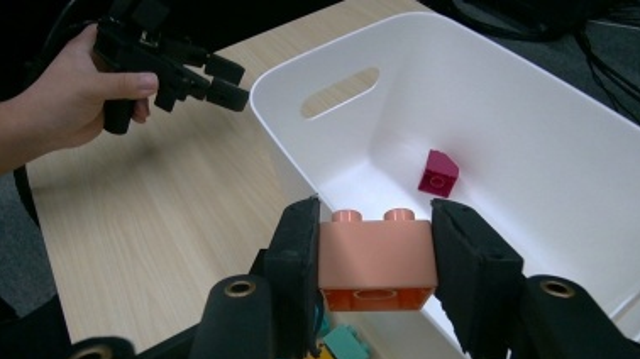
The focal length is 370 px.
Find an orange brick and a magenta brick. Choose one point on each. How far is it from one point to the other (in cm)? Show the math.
Orange brick: at (376, 261), depth ≈ 9.8 cm
Magenta brick: at (439, 173), depth ≈ 34.8 cm
Difference across the image ≈ 9.3 cm
Depth difference = 34.8 - 9.8 = 25.0 cm
Distance = sqrt(difference across the image^2 + depth difference^2) = sqrt(9.3^2 + 25.0^2) = 26.7 cm
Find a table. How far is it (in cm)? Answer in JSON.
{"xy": [154, 220], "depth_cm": 37.2}
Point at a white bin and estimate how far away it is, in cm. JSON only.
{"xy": [527, 109], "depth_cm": 27.7}
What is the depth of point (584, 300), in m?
0.07
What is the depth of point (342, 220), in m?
0.11
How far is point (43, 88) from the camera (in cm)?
30.9
